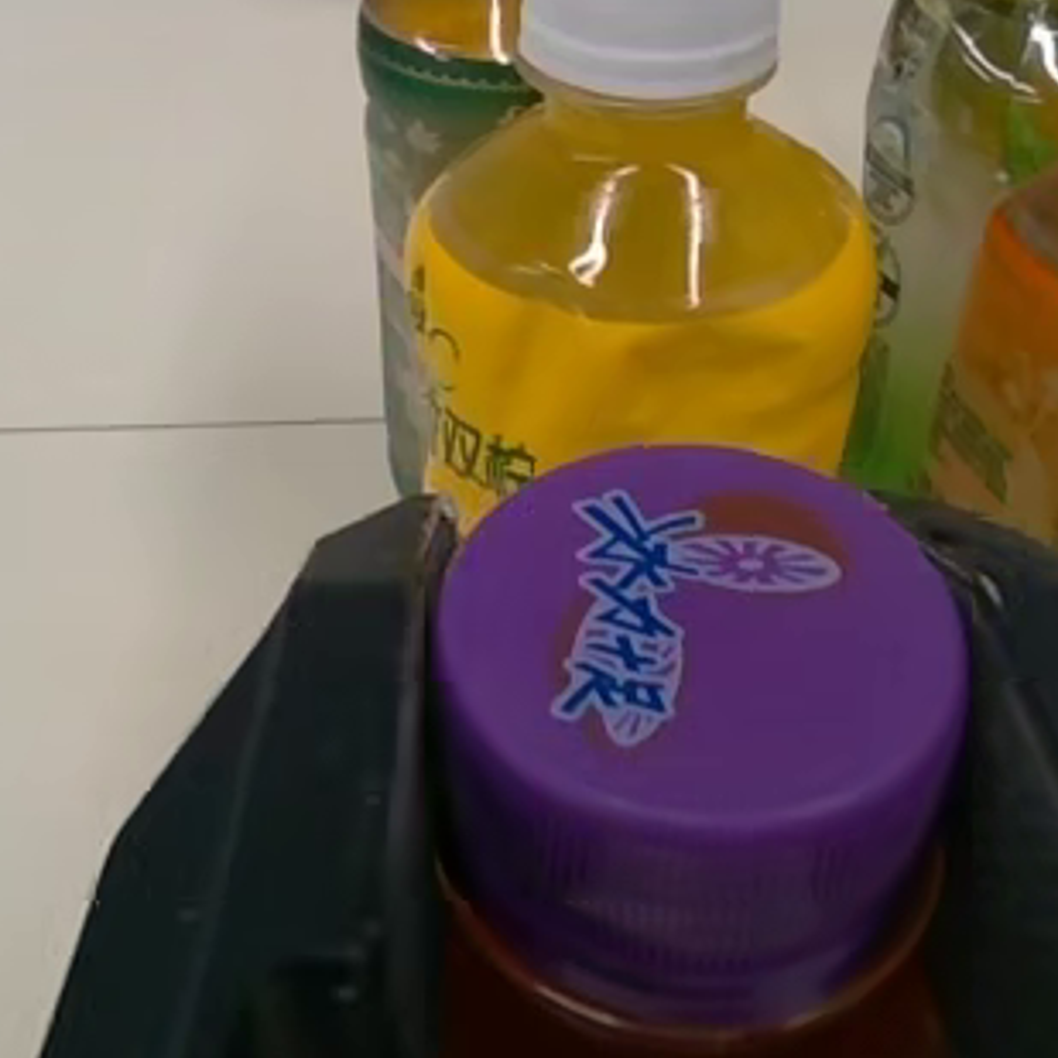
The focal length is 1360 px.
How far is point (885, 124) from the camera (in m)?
0.241
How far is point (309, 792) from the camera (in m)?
0.061
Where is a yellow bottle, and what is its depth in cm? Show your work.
Pixel: (638, 268)
Edge pixels: (417, 215), (843, 178)
Size in pixels = sqrt((843 - 417)^2 + (215 - 178)^2) = 428 px
Real size: about 5.3 cm
Depth = focal length * real size / size in pixels = 1360 * 5.3 / 428 = 16.8 cm
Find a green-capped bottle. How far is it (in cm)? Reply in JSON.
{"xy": [1025, 32], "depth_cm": 21.4}
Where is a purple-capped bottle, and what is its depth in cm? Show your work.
Pixel: (707, 655)
Edge pixels: (451, 841), (934, 837)
Size in pixels = sqrt((934 - 451)^2 + (841 - 837)^2) = 483 px
Real size: about 2.5 cm
Depth = focal length * real size / size in pixels = 1360 * 2.5 / 483 = 7.0 cm
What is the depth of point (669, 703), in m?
0.069
